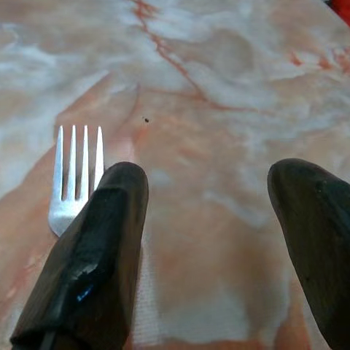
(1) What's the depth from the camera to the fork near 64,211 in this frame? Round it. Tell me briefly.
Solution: Approximately 5 in.
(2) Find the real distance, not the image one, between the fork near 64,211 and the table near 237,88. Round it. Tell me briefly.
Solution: It comes to 6 in.
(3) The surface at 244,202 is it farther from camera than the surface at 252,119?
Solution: no
